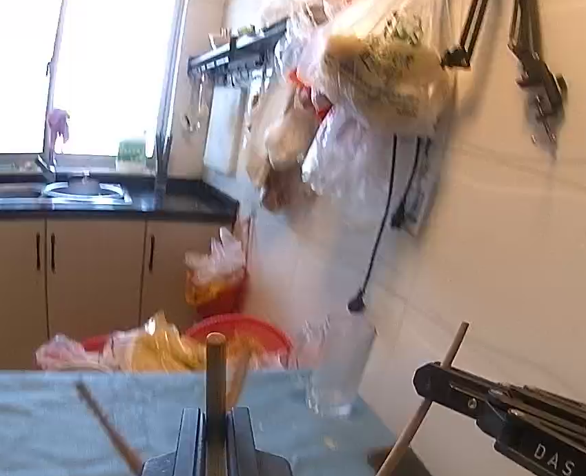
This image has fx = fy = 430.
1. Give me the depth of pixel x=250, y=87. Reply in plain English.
The camera is separated from pixel x=250, y=87 by 1505 mm.
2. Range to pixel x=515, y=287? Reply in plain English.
From the lens, pixel x=515, y=287 is about 582 mm away.
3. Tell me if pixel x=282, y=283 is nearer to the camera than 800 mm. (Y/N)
N
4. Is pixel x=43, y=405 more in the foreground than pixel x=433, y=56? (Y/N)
Y
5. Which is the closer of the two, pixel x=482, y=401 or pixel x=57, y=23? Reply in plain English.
Between pixel x=482, y=401 and pixel x=57, y=23, the lens is nearest to pixel x=482, y=401.
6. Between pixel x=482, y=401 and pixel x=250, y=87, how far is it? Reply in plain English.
Taking depth into account, pixel x=250, y=87 and pixel x=482, y=401 are 1491 mm apart.
